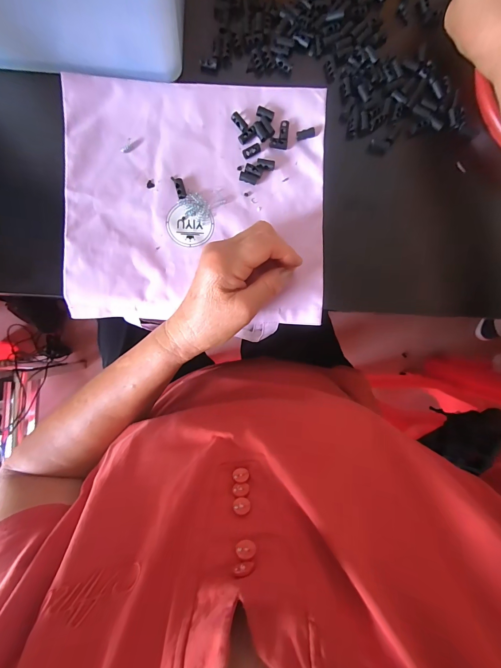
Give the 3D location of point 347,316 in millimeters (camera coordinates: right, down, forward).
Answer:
(375, -66, 1133)

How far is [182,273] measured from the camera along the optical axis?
302 millimetres

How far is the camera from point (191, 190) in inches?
11.87

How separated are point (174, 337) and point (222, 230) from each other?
126 millimetres

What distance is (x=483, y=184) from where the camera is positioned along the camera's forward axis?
32.8 cm

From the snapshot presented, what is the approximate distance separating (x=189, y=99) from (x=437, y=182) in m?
0.292

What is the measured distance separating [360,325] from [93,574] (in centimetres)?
109.8

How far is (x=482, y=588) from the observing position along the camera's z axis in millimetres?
143

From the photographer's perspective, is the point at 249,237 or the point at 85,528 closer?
the point at 85,528

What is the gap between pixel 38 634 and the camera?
15.0 cm

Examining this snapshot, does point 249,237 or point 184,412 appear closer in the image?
point 249,237

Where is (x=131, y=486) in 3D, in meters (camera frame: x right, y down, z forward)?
(-0.090, 0.114, 0.221)

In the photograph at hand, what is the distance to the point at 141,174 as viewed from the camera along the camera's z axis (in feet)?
0.990

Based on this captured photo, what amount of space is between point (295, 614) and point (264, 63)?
1.469 ft

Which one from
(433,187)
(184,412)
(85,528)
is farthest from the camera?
(433,187)

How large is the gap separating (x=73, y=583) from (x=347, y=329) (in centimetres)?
109.4

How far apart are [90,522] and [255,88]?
41.1 cm

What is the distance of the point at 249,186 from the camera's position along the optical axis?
0.308 meters

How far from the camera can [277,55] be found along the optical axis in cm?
30.2

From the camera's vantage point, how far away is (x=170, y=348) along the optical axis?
0.862 feet

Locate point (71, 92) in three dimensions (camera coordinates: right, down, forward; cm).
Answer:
(-17.8, -23.9, 29.1)

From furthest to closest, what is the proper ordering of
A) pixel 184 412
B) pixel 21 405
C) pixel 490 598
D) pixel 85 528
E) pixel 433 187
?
pixel 21 405 → pixel 433 187 → pixel 184 412 → pixel 85 528 → pixel 490 598
